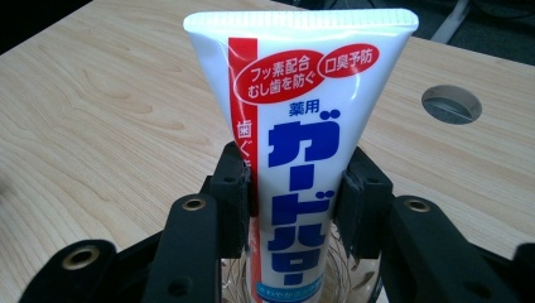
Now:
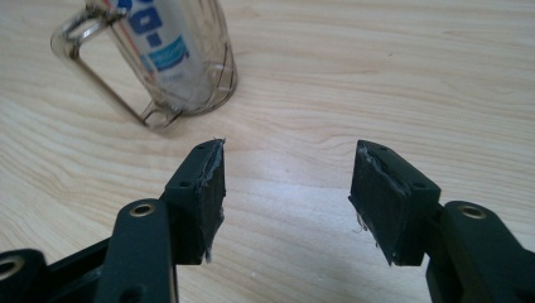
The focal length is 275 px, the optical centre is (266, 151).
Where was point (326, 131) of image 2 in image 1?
out of view
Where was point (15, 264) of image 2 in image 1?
on the gripper
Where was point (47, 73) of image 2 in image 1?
[109, 177]
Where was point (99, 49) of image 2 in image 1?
[167, 153]
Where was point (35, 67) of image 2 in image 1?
[97, 162]
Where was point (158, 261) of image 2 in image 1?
on the gripper
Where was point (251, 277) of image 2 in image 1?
out of view
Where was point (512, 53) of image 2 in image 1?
out of view
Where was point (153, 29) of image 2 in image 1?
out of view
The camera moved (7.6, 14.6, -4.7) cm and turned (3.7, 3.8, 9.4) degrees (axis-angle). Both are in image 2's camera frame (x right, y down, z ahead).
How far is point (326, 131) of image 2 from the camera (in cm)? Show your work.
In image 1: out of view, so can't triangulate
Depth by eye ≈ 18.3 cm
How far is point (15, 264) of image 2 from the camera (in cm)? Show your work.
In image 1: it moves with the camera, so can't triangulate
Depth by eye ≈ 5.4 cm
